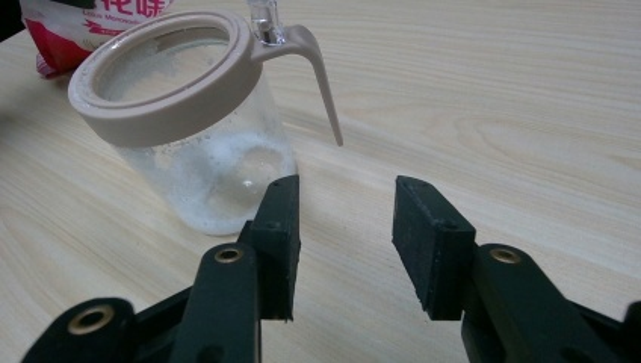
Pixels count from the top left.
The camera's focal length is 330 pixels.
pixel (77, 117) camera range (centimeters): 29.2
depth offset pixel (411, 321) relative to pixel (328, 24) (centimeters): -17.4
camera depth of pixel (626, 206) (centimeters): 16.0
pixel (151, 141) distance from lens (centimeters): 12.4
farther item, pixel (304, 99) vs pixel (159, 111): pixel (304, 99)
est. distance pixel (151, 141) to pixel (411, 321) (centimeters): 13.1
